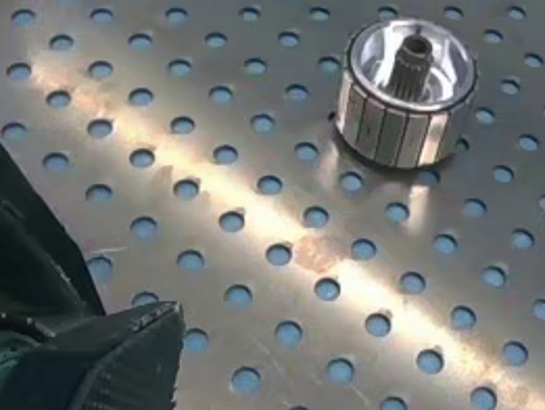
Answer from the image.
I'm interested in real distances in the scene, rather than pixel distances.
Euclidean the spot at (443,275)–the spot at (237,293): 0.055 metres
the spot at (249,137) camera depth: 0.236 metres
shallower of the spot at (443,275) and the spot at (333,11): the spot at (443,275)
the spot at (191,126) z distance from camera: 0.237 metres
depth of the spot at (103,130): 0.233 metres
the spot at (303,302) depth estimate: 0.207 metres
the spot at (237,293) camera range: 0.208 metres
